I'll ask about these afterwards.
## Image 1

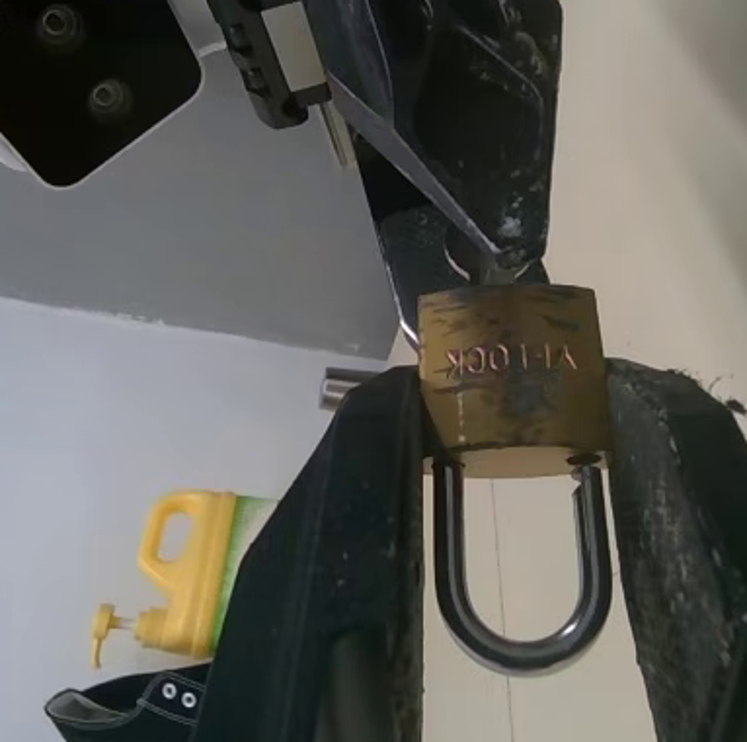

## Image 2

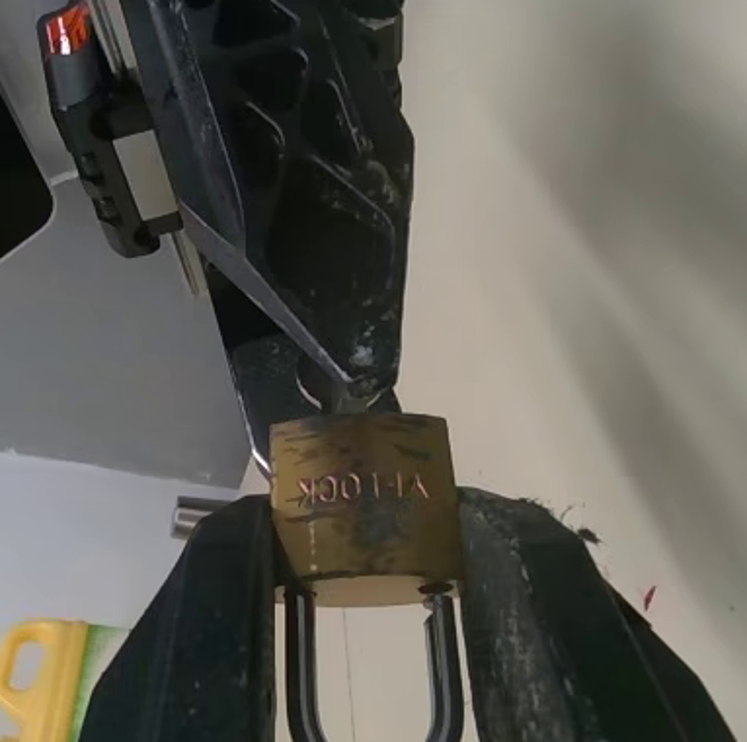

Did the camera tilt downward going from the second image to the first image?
yes

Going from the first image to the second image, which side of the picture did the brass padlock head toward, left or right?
left

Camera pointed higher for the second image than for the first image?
yes

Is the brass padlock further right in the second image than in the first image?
no

